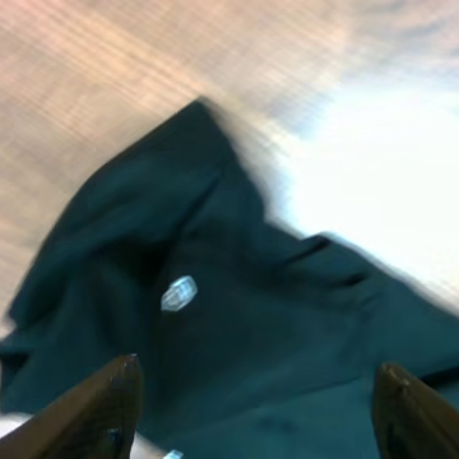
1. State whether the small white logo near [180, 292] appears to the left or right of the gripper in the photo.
Left.
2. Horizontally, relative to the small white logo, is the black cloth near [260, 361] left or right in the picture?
Right.
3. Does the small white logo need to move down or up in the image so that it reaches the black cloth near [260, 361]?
Down.
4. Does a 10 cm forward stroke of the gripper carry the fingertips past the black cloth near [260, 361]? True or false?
False.
